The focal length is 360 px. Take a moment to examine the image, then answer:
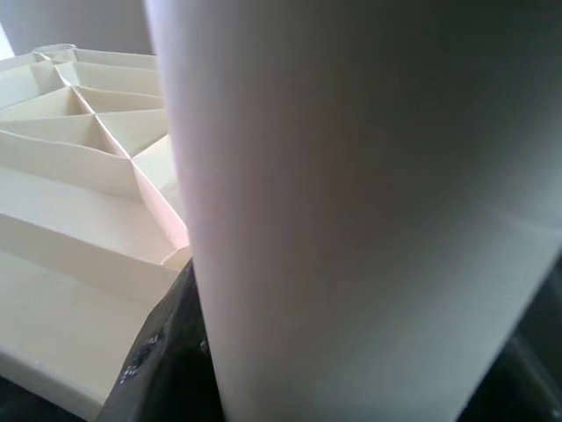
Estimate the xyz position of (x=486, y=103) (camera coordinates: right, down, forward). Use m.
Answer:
(0.025, -0.012, 0.043)

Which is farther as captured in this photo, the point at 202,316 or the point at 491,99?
the point at 202,316

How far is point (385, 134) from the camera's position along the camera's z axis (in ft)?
0.140

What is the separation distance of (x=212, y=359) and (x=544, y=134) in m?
0.060

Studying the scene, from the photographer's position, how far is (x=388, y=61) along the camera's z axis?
40 mm

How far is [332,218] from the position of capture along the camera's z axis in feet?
0.157

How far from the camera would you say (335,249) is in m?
0.050

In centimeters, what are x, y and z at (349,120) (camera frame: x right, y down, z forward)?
(0.8, -1.0, 4.3)

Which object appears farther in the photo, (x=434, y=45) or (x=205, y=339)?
(x=205, y=339)

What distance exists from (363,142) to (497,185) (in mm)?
21

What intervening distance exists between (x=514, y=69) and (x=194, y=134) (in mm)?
43

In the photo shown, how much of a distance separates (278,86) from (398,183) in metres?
0.019

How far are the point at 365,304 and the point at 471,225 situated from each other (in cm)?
1.9

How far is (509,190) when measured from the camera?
0.162 ft

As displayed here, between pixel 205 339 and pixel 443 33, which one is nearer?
pixel 443 33

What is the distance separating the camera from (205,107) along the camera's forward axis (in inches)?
2.03

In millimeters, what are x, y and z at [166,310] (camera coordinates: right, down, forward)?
(-21, 19, 65)

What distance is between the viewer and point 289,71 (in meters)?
0.043

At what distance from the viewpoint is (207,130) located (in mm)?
53

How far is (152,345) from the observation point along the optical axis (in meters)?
0.060
